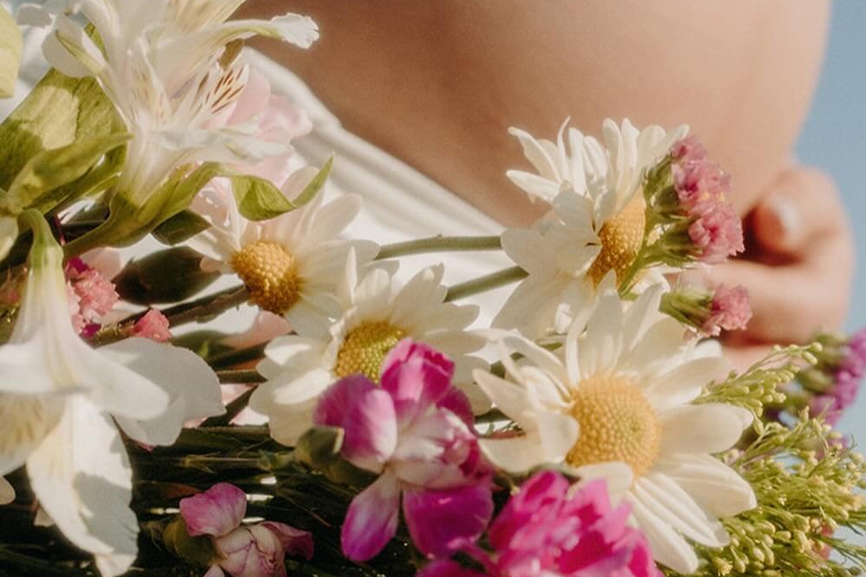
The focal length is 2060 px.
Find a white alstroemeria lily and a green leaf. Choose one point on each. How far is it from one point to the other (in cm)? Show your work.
White alstroemeria lily: pixel (169, 48), depth ≈ 40.8 cm
Green leaf: pixel (272, 196), depth ≈ 43.1 cm
Gap in the image plane ≈ 3.2 cm
Depth gap = 43.1 − 40.8 = 2.3 cm
Total distance = √(gap in the image plane² + depth gap²) = √(3.2² + 2.3²) = 3.9 cm
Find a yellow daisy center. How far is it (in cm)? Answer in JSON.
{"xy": [613, 424], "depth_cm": 40.5}
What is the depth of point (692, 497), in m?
0.412
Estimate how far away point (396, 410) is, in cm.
38.6
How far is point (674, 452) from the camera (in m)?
0.414
